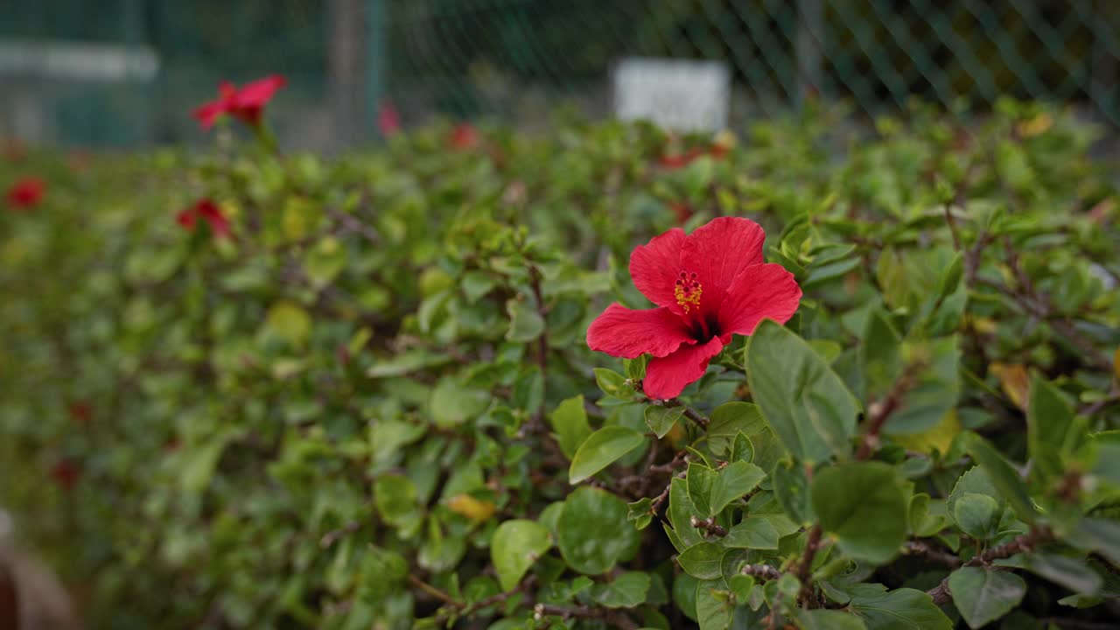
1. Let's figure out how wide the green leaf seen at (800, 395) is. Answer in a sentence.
I'd estimate 3.6cm.
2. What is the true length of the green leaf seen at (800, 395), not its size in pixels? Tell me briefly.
About 6.8cm, I think.
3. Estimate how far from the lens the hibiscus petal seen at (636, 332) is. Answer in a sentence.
That's 62.1cm.
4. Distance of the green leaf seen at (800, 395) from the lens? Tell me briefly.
Maybe 53.8cm.
